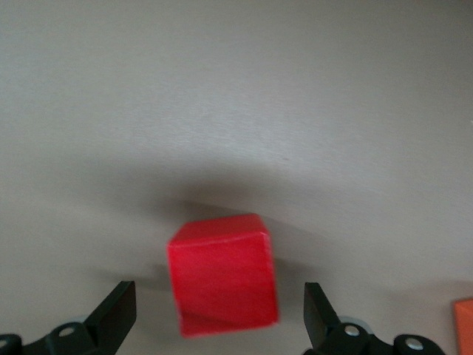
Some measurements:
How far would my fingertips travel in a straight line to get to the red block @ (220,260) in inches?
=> 1.3 inches
